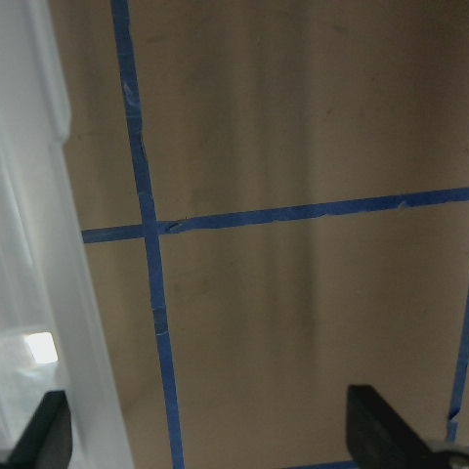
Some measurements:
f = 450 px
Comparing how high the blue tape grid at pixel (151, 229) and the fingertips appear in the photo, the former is higher.
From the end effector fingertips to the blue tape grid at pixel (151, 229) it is 16.9 centimetres.
